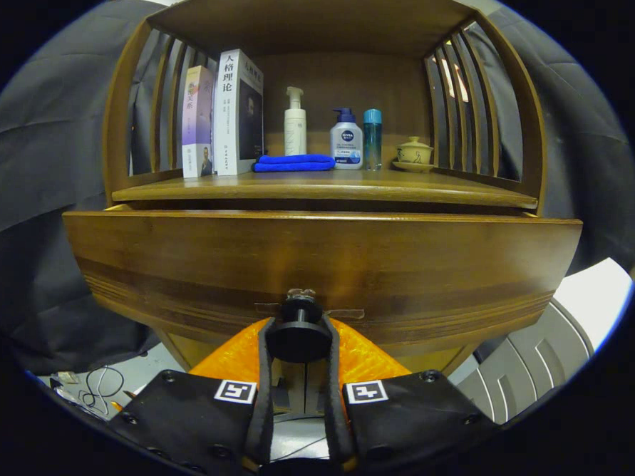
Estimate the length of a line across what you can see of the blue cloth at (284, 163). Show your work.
Physical span ≈ 13.6 cm
Opposite edges: (253, 164), (334, 162)
Span in pixels = √((334 - 253)² + (164 - 162)²) = 81 px
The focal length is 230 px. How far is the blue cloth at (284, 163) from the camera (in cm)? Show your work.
Distance from the camera = focal length · physical span / span in pixels = 230 · 13.6 / 81 = 38.6 cm
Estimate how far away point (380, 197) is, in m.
0.20
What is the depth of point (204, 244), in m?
0.14
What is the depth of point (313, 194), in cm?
20.0
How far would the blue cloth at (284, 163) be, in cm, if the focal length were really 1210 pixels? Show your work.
Distance from the camera = focal length · physical span / span in pixels = 1210 · 13.6 / 81 = 203.2 cm
